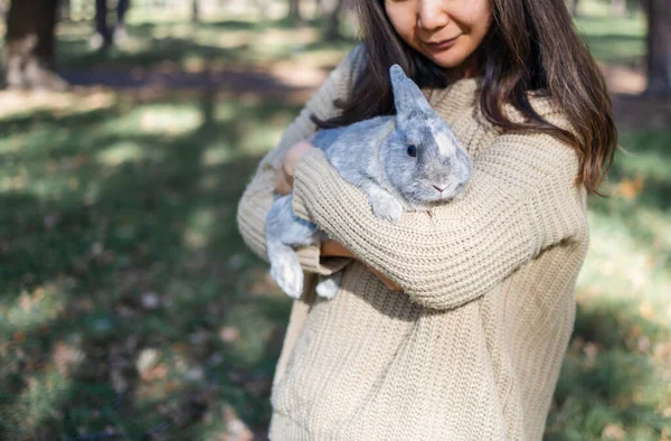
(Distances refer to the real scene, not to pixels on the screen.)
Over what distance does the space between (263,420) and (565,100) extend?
253cm

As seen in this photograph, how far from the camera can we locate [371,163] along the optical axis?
71.8 inches

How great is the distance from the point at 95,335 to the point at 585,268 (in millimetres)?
3474

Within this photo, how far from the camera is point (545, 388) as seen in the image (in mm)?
2195

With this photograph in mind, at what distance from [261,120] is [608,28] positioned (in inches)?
986

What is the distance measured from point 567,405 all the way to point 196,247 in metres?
3.45

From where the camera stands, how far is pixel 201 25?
28.9 metres

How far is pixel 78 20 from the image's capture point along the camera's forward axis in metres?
33.9

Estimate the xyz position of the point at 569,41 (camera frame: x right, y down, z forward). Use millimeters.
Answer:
(679, -517, 1932)

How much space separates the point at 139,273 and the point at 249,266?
88 cm

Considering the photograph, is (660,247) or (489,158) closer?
(489,158)

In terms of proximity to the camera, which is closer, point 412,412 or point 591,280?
point 412,412

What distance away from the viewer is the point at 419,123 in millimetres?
1696

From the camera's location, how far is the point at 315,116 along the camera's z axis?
7.97 ft

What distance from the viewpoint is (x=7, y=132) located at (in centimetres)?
898

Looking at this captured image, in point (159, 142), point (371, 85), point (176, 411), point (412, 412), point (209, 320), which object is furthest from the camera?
point (159, 142)

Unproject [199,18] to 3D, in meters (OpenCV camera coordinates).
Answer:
(-6.61, -9.82, 32.44)

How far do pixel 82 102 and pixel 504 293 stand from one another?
10.1 meters

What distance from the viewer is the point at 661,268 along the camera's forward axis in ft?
15.8

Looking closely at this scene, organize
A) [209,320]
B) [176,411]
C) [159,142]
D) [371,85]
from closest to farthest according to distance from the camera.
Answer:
[371,85], [176,411], [209,320], [159,142]

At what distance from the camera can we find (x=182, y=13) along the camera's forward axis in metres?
38.5

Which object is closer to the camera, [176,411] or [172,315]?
[176,411]

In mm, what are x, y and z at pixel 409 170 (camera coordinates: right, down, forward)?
(189, -126, 1694)
